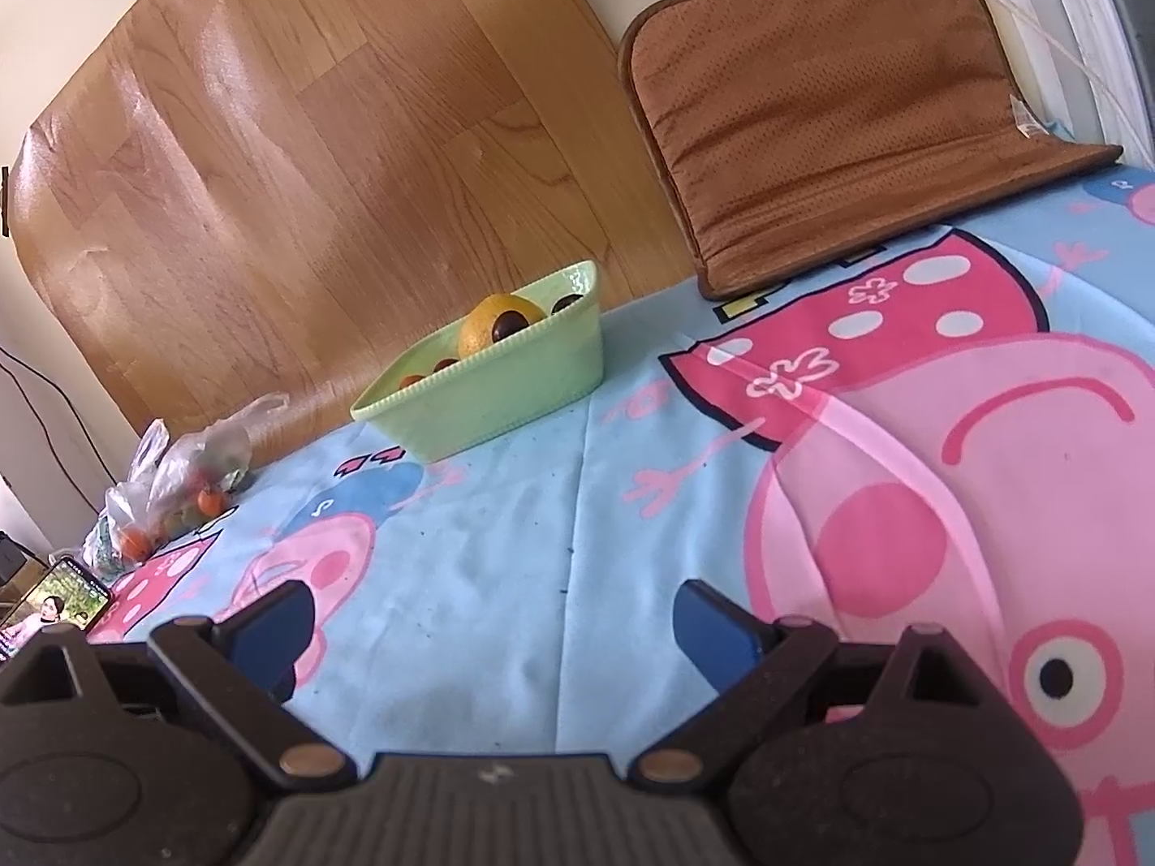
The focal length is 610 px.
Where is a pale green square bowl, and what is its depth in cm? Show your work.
Pixel: (544, 368)
Opposite edges: (376, 426), (599, 319)
Apparent size = √((599 − 376)² + (426 − 319)²) = 247 px
Actual size ≈ 14.4 cm
Depth = focal length × actual size / apparent size = 610 × 14.4 / 247 = 35.6 cm
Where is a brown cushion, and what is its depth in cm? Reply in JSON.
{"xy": [823, 107], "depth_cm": 38.2}
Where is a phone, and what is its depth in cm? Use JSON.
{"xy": [70, 595], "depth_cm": 47.6}
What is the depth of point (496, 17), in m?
0.398
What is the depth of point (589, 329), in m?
0.324
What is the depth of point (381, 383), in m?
0.422
